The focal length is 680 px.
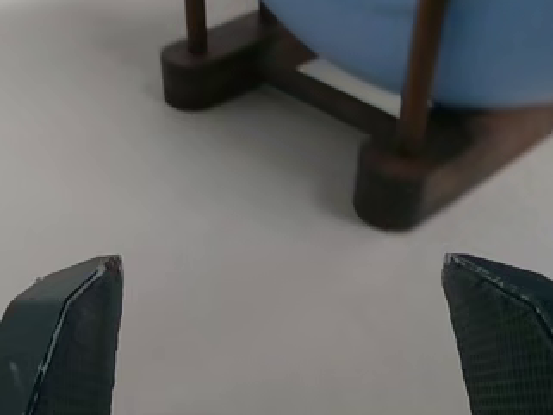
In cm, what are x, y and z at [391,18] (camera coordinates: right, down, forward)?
(3.2, -5.4, 19.7)

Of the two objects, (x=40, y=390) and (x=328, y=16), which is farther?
(x=328, y=16)

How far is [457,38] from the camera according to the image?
188mm

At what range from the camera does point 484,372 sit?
0.093 metres

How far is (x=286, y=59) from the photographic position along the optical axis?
26.8cm

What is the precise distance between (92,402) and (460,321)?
0.054m

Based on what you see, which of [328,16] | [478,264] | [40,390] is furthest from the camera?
[328,16]

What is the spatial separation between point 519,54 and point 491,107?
30 mm

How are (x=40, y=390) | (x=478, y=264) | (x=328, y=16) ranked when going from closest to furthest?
(x=40, y=390), (x=478, y=264), (x=328, y=16)

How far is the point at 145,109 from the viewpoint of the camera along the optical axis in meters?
0.262

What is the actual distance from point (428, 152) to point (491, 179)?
0.118 feet

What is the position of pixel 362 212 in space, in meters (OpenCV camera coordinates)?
(0.026, 0.002, 0.211)

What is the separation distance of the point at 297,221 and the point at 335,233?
0.012 metres

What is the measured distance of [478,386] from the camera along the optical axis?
96 mm

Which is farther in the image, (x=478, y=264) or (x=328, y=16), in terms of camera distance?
(x=328, y=16)

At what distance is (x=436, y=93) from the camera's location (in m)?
0.210

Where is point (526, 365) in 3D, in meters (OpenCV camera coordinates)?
(0.028, 0.018, 0.079)

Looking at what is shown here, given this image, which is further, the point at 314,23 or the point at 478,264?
the point at 314,23

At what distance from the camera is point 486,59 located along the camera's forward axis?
19.0 cm

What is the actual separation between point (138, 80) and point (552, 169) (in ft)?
0.525

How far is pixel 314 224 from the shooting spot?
21.1 centimetres

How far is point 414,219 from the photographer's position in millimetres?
207
